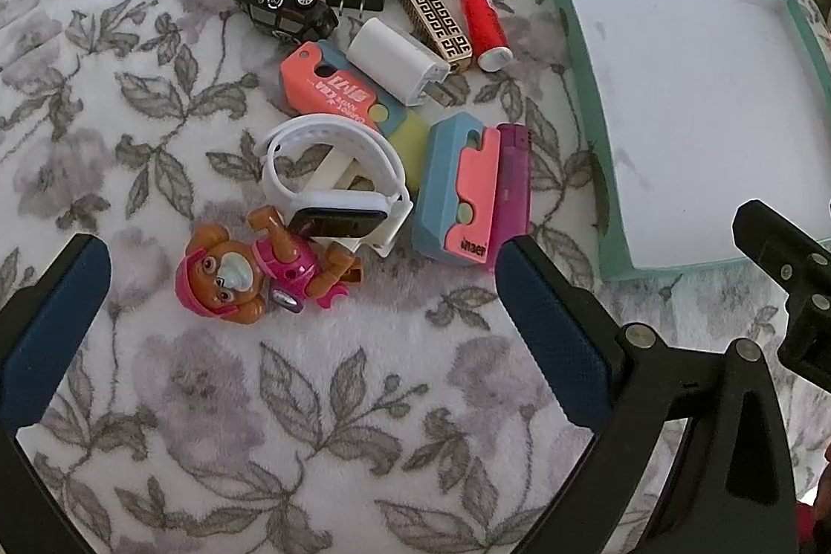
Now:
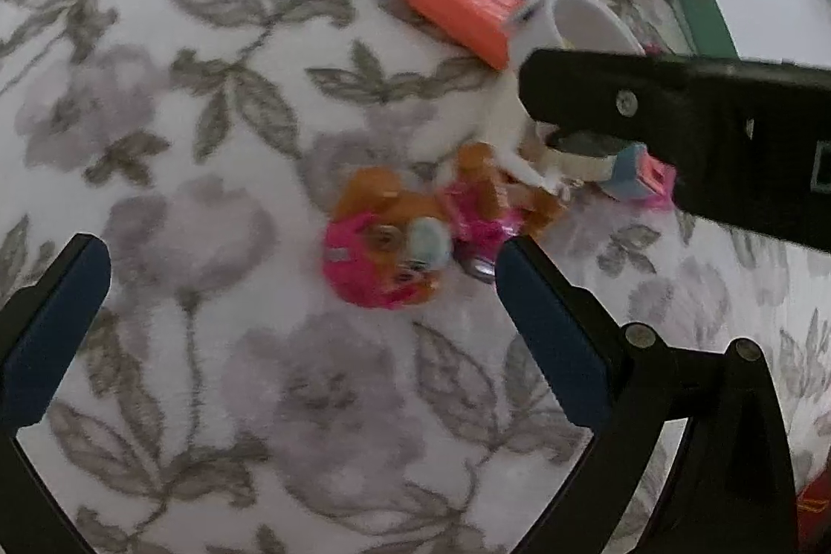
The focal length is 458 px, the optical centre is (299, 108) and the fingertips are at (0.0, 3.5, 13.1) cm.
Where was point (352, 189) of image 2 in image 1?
[197, 235]
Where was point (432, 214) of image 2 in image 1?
[238, 251]
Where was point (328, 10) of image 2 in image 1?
[228, 105]
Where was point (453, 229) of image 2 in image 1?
[258, 265]
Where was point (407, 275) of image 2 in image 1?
[224, 296]
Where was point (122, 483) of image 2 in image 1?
[64, 435]
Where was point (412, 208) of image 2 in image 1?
[228, 247]
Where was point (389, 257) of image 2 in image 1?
[210, 281]
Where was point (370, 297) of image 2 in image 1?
[206, 312]
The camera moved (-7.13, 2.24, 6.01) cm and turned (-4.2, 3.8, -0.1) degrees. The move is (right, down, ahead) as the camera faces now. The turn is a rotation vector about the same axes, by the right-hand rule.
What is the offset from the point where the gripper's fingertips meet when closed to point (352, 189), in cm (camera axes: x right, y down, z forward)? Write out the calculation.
Same point in image 1: (197, 235)
Lens distortion: small
With the camera's turn undone = (197, 235) rotated by (4.2, -3.8, 0.1) degrees = (166, 201)
Disparity in x = 166 - 352 = -186 px
Pixels from centre = 166 - 299 = -133 px
Depth = (focal length * move right - pixels from centre * move ahead) / disparity = (458 * (-7.13) - (-133) * 6.01) / (-186) = (-3265.54 - (-799.33)) / (-186) = -2466.21 / (-186) = 13.3 cm
Right of the camera = (x - centre x) * depth / focal length = (352 - 299) * 13.3 / 458 = 1.5 cm
Down from the camera = (y - centre y) * depth / focal length = (189 - 108) * 13.3 / 458 = 2.4 cm
From the fingertips = (right, down, depth) - fingertips = (1.5, 2.4, 13.3) - (0.0, 3.5, 13.1) = (1.5, -1.1, 0.2) cm
If I closed now, would that point be between the fingertips? maybe
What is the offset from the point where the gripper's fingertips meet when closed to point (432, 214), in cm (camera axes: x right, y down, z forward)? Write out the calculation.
Same point in image 1: (238, 251)
Lens distortion: small
With the camera's turn undone = (238, 251) rotated by (4.2, -3.8, 0.1) degrees = (208, 216)
Disparity in x = 208 - 432 = -224 px
Pixels from centre = 208 - 299 = -91 px
Depth = (focal length * move right - pixels from centre * move ahead) / disparity = (458 * (-7.13) - (-91) * 6.01) / (-224) = (-3265.54 - (-546.91)) / (-224) = -2718.63 / (-224) = 12.1 cm
Right of the camera ~ 3.7 cm
Down from the camera ~ 2.9 cm
From the fingertips = (right, down, depth) - fingertips = (3.7, 2.9, 12.1) - (0.0, 3.5, 13.1) = (3.7, -0.6, -1.0) cm
If I closed now, would that point be between the fingertips? maybe
